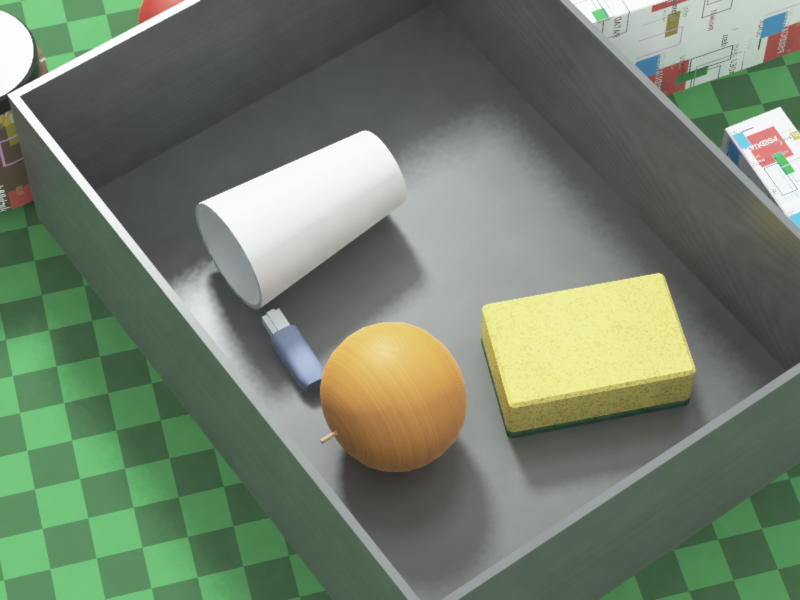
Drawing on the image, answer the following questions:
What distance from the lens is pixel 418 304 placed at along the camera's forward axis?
1293 millimetres

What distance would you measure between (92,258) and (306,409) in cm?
15.2

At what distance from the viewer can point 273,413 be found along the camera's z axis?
1.252 m

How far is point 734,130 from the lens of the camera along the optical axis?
4.110ft

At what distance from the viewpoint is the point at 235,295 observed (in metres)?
1.297

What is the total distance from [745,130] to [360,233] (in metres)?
0.232

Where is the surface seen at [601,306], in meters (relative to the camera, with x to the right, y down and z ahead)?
(0.115, 0.004, 1.247)

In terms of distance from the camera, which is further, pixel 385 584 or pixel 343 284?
pixel 343 284

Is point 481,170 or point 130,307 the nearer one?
point 130,307

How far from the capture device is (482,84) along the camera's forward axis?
1.384 meters

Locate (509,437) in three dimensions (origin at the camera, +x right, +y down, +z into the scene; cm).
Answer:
(6.2, 7.8, 124.1)

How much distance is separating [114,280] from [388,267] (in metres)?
0.169

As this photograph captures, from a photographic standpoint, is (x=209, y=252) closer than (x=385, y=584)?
No

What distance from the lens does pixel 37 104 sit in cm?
124.7

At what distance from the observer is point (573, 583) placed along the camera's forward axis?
3.758 feet

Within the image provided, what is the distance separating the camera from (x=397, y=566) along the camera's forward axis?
1.198 meters

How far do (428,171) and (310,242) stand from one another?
12.2cm

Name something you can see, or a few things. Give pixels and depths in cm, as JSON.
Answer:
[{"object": "cup", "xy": [299, 215], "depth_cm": 125.3}]
